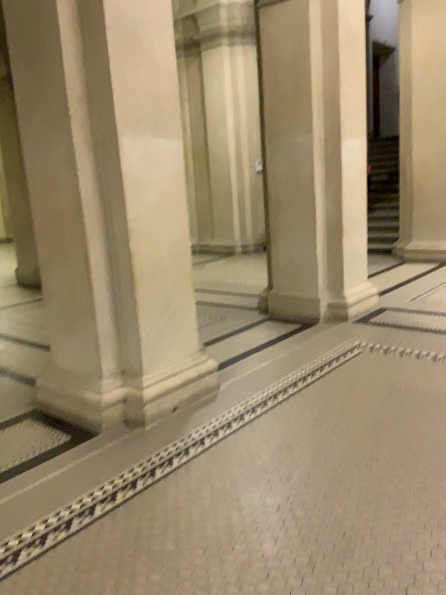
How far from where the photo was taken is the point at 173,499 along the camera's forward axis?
2.53m

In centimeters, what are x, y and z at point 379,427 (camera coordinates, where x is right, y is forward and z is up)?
(91, 311, -75)

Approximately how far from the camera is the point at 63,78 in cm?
290

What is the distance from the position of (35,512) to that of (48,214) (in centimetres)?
171

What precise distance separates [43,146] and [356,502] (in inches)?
103

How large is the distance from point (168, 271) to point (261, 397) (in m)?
1.06

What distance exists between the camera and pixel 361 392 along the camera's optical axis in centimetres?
363

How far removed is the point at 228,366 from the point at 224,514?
192 cm

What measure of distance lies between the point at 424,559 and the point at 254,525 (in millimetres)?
683

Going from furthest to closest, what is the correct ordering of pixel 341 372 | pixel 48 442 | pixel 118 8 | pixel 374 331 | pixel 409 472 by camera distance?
pixel 374 331 → pixel 341 372 → pixel 48 442 → pixel 118 8 → pixel 409 472

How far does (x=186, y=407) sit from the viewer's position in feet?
11.6

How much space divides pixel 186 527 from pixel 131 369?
127 centimetres

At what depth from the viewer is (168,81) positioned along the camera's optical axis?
127 inches

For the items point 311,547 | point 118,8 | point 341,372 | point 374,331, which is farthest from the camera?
point 374,331

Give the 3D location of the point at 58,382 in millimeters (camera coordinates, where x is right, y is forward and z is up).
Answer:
(-1077, 3484, -552)

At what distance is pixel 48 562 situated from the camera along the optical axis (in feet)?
7.07

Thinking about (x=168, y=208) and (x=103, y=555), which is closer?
(x=103, y=555)

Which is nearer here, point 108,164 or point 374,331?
point 108,164

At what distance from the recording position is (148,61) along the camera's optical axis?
314 cm

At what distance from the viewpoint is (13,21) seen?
10.2ft

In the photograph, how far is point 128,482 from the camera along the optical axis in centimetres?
270

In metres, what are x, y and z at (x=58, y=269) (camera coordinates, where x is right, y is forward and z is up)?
(-1.01, 3.26, 0.17)

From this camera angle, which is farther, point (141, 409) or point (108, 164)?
point (141, 409)
